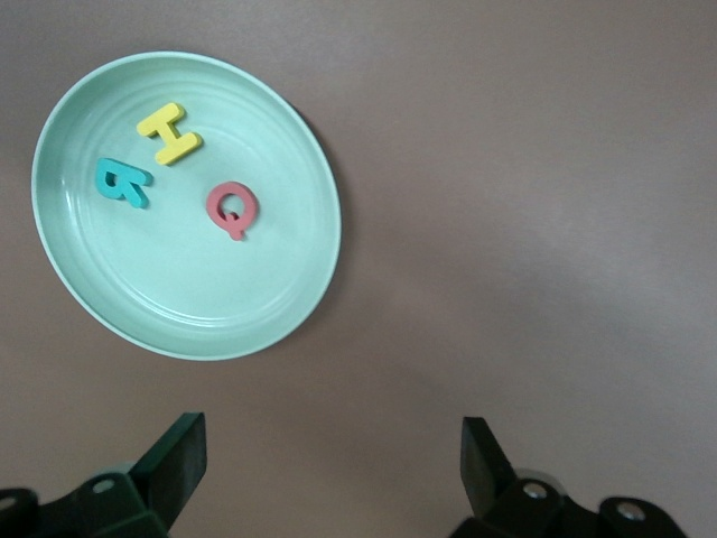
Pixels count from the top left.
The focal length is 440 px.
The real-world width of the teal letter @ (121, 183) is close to 2.9 cm.
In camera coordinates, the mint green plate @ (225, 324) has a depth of 31.6 cm.
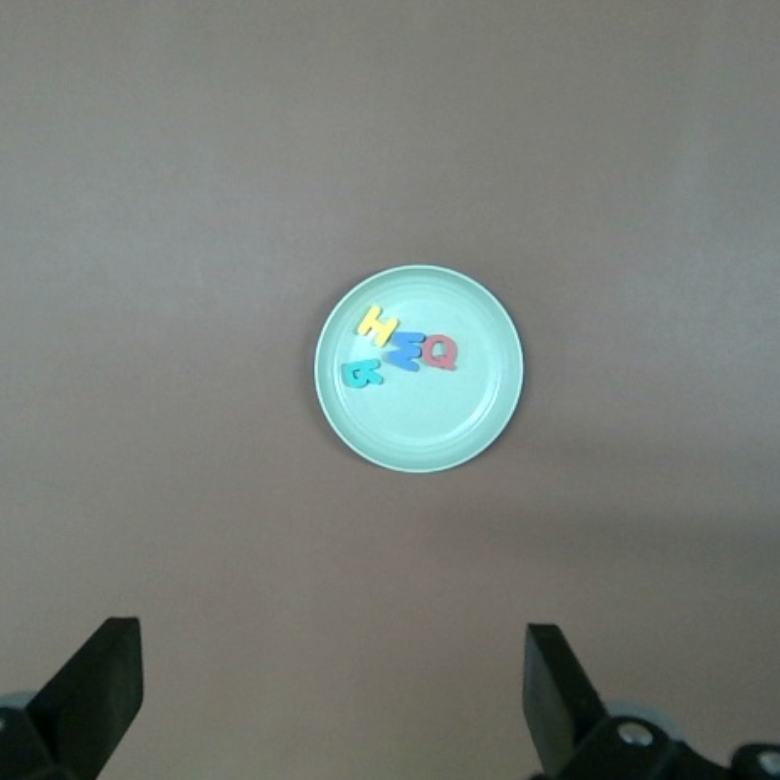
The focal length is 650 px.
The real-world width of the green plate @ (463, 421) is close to 20.2 cm.
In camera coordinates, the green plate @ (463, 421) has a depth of 64.9 cm.
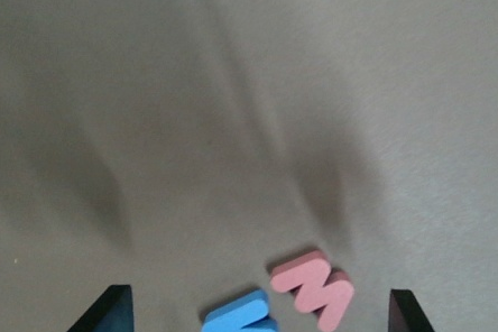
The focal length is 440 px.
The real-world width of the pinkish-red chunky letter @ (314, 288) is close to 3.3 cm.
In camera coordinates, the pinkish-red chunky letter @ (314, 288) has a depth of 18.0 cm.
